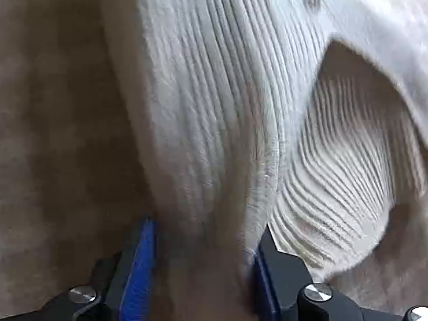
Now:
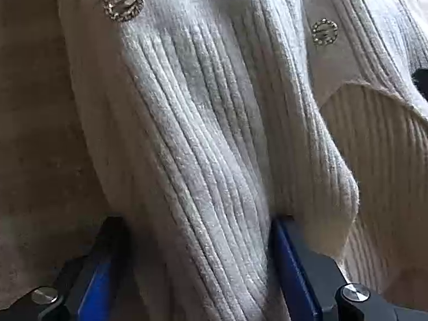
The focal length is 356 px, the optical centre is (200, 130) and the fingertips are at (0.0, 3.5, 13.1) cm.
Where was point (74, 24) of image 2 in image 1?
[108, 0]
